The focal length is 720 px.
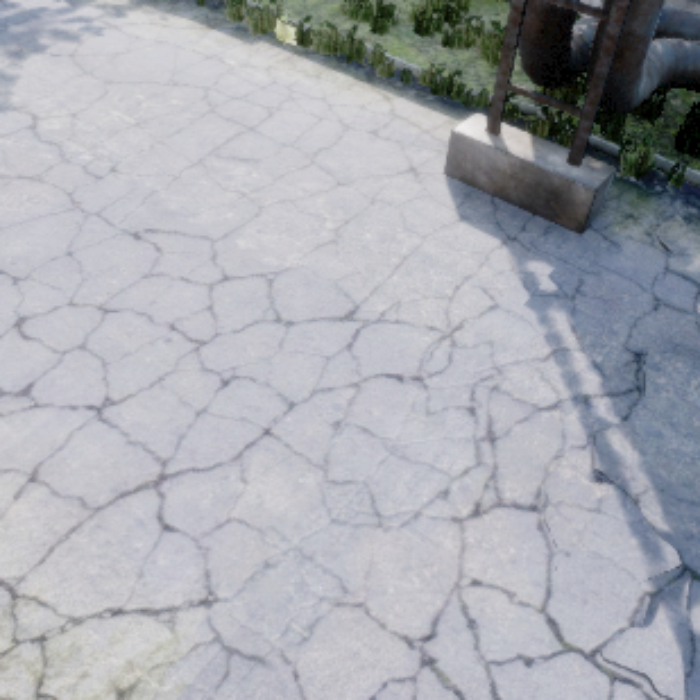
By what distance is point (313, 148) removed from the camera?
8.56 metres

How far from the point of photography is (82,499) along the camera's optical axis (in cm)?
522

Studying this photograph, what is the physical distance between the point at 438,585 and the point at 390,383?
1.73 meters

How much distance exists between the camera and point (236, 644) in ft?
15.1

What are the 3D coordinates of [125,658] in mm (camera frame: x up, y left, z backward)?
(-1780, 1301, -4527)

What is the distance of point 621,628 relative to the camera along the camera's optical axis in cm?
475

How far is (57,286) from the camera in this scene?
668 centimetres

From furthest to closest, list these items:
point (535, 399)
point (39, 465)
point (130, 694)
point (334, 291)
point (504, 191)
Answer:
point (504, 191), point (334, 291), point (535, 399), point (39, 465), point (130, 694)

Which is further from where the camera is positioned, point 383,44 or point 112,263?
point 383,44

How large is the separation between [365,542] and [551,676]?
1.40 m

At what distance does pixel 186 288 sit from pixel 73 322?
1.00 metres

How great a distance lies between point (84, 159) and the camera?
8.13 metres

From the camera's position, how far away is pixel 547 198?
25.0ft

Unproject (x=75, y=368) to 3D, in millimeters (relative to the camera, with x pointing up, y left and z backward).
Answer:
(-117, 2203, -6031)

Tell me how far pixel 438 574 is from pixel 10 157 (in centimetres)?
648

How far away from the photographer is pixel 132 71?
31.7 ft

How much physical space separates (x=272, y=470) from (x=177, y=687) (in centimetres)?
153

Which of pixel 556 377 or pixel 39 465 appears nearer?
pixel 39 465

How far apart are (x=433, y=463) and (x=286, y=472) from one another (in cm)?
110

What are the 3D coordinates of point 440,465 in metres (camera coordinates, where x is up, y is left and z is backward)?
(-0.84, -0.70, -5.54)

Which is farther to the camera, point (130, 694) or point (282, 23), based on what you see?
point (282, 23)

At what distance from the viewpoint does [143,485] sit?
5.31 meters

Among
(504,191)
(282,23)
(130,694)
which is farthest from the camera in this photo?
(282,23)
